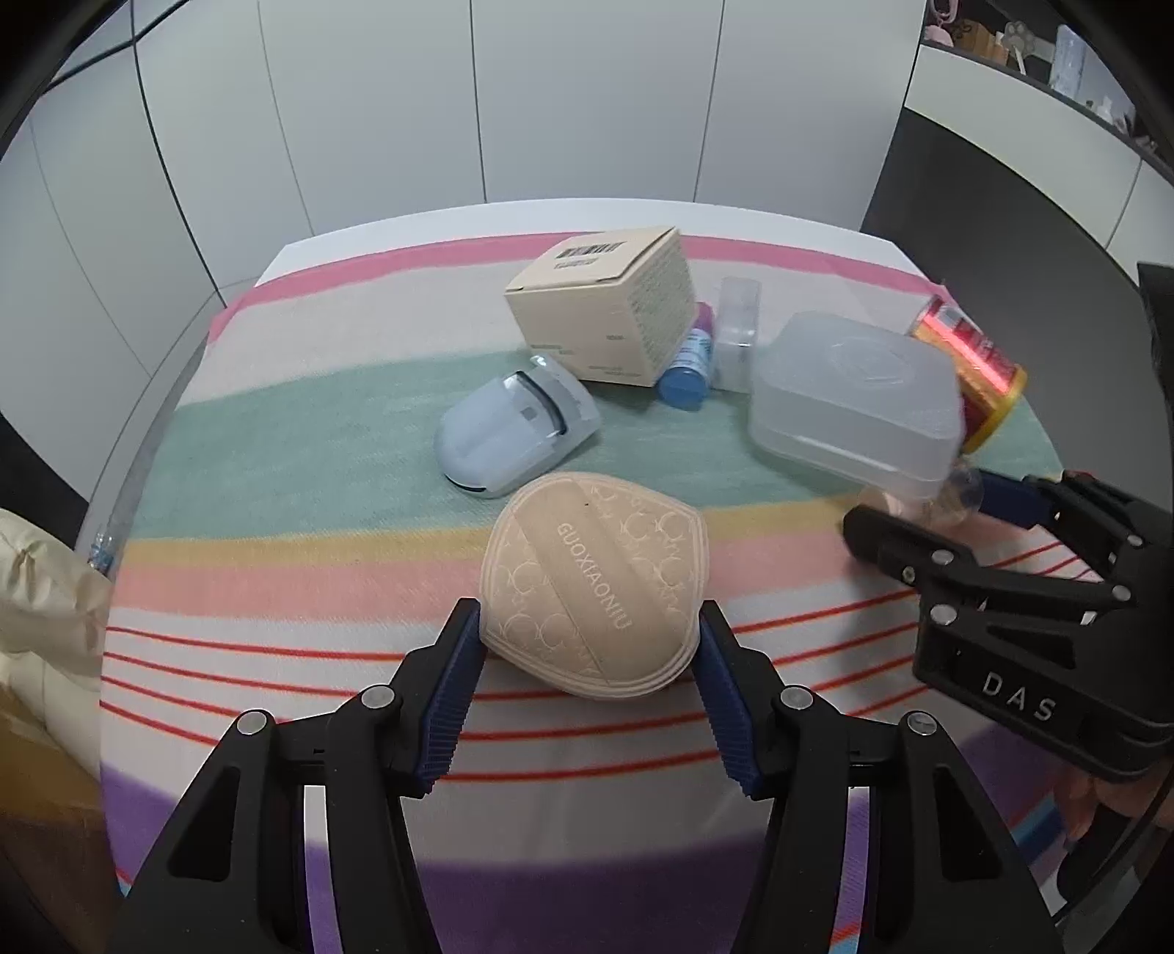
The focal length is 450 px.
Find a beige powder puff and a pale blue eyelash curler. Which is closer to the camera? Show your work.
Beige powder puff: at (591, 580), depth ≈ 11.4 cm
Pale blue eyelash curler: at (513, 434), depth ≈ 14.7 cm
Depths: 11.4 < 14.7
Closer: beige powder puff
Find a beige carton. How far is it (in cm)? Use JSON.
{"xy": [608, 307], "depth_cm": 13.4}
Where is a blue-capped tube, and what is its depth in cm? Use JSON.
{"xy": [689, 367], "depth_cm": 16.0}
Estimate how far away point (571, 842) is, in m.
0.097
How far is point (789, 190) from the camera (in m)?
0.770
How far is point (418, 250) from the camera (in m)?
0.238
